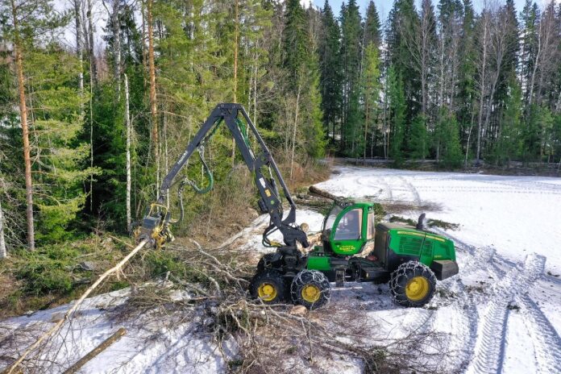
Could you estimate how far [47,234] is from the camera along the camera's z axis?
40.3 ft

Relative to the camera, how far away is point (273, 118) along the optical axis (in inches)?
1039

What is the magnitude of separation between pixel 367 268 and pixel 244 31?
15477mm

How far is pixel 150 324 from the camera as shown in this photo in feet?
23.1

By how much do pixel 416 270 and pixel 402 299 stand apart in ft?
2.25

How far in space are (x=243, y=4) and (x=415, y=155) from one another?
24.0 metres

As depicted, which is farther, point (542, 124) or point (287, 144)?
point (542, 124)

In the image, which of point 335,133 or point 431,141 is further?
point 335,133

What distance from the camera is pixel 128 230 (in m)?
14.1

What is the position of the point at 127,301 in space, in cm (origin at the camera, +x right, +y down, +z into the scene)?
(-318, 237, 774)

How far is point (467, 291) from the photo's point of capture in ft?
29.5

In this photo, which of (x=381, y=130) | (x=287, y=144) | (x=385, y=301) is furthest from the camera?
(x=381, y=130)

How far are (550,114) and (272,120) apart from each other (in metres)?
24.0

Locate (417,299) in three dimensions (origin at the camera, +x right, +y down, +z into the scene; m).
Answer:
(2.94, 2.41, 7.96)

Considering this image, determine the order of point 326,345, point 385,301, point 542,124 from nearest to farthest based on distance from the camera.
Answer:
point 326,345 < point 385,301 < point 542,124

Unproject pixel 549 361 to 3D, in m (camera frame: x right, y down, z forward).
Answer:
(4.51, 2.93, 6.25)

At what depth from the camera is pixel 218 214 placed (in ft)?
52.9

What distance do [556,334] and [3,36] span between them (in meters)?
14.5

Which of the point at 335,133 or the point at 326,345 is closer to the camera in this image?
the point at 326,345

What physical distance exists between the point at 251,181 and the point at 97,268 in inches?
332

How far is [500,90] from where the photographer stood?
3991 centimetres

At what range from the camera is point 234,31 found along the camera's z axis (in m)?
19.3

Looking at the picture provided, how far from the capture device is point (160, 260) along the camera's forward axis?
369 inches
